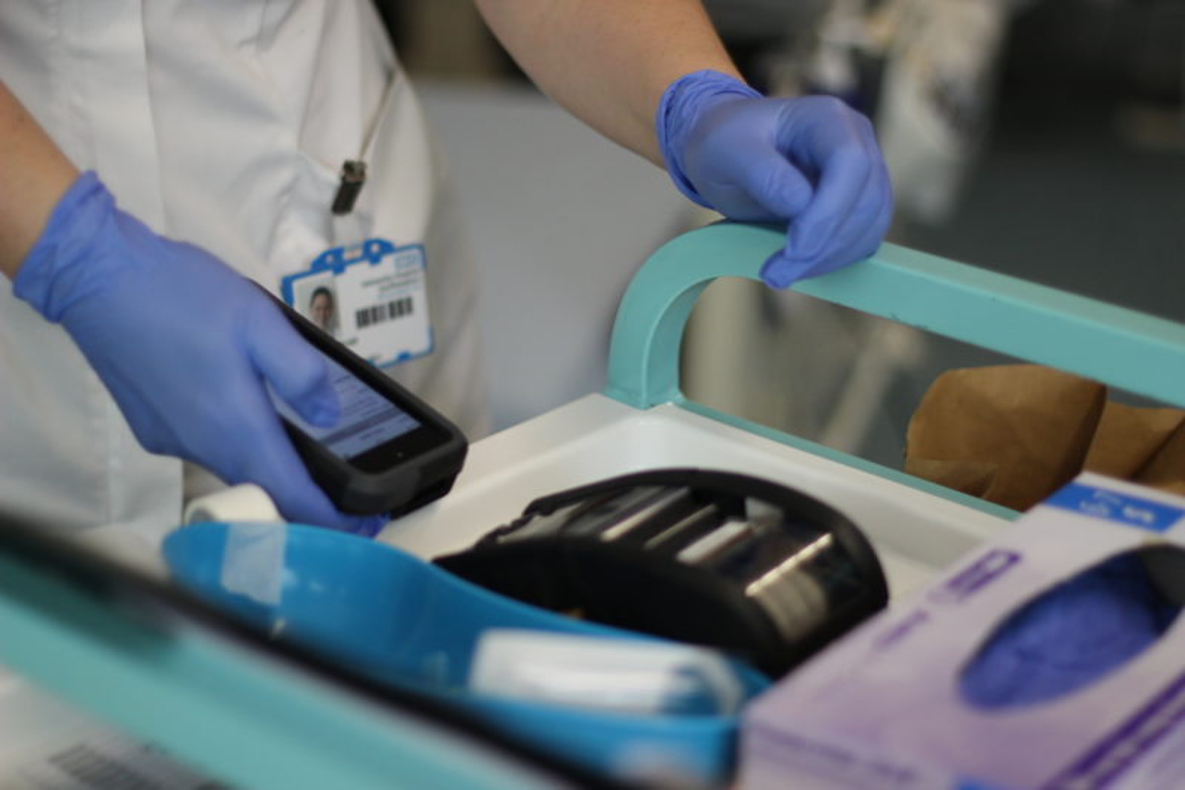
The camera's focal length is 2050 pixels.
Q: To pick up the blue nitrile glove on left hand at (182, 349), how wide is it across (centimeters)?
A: 8.2 cm
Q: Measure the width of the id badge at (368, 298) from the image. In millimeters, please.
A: 92 mm
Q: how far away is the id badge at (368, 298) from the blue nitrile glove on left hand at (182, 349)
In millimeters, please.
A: 332 mm
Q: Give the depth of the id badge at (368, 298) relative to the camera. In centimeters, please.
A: 124.0 cm
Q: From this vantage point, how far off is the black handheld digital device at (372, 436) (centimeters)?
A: 87.3 cm
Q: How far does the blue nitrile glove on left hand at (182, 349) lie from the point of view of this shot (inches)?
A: 36.0 in
